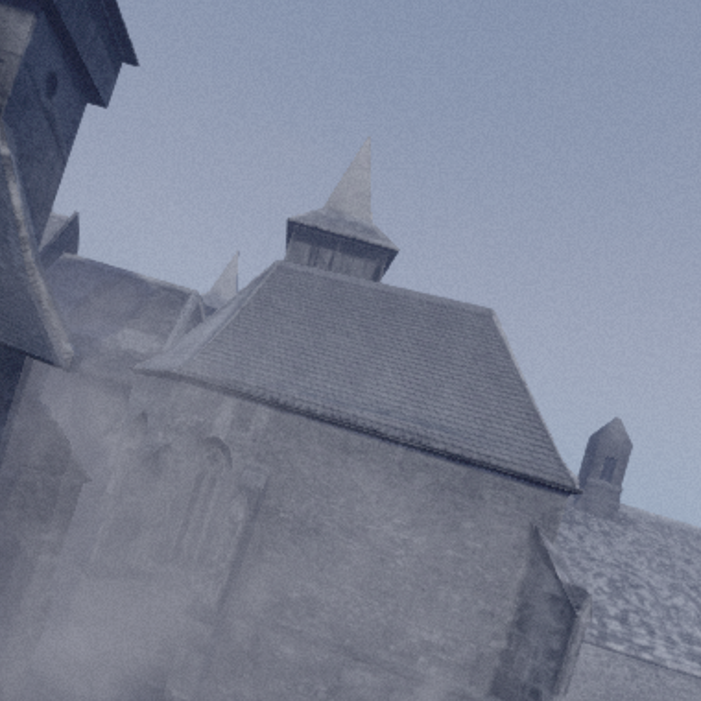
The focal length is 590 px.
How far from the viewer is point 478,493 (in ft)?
46.4

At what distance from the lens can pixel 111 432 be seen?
16.5 metres

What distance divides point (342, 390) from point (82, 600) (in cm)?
834

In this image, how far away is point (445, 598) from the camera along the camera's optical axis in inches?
536

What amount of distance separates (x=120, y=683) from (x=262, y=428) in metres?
7.14

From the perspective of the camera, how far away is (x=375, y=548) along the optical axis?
1397 cm

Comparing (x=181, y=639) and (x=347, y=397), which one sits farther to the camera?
(x=347, y=397)

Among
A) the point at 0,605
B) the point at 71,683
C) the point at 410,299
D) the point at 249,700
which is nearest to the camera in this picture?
the point at 0,605

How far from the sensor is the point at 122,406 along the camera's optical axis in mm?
19686

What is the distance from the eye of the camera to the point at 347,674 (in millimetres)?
13167

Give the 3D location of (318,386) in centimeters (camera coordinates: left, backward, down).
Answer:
(91, -1546, 103)

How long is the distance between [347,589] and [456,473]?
151 inches

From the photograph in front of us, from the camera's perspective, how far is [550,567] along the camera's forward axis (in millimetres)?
13250

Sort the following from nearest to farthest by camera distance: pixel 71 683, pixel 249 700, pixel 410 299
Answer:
1. pixel 71 683
2. pixel 249 700
3. pixel 410 299

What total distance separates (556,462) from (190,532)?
30.1 feet

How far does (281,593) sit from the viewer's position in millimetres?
13840

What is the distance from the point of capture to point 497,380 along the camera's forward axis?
16.4 m

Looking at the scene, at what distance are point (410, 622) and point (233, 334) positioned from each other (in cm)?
889

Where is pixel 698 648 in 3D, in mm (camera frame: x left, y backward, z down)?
(-14420, -25516, 12686)

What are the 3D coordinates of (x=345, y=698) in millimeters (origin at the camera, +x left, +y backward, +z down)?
(105, -13053, 8236)

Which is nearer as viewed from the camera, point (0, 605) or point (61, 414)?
point (0, 605)

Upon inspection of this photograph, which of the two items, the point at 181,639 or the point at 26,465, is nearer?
the point at 26,465

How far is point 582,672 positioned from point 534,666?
14.1 meters
